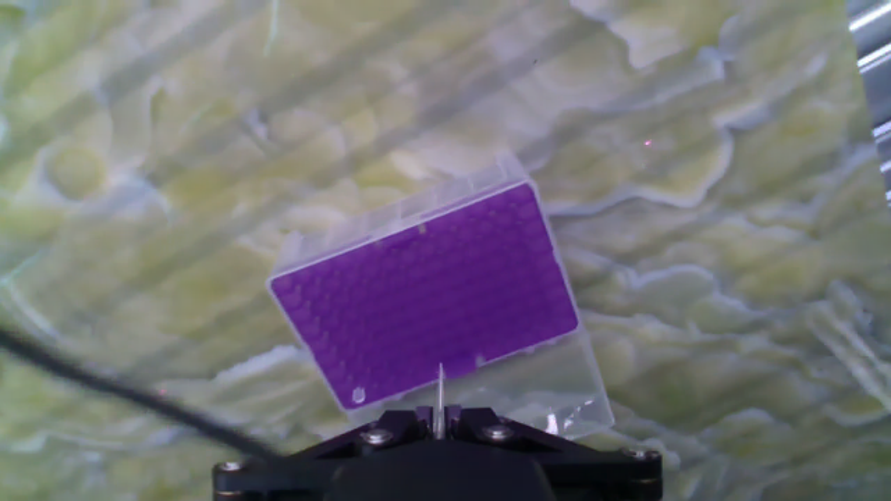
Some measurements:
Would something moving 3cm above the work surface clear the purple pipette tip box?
no
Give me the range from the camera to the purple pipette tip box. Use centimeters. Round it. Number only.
27
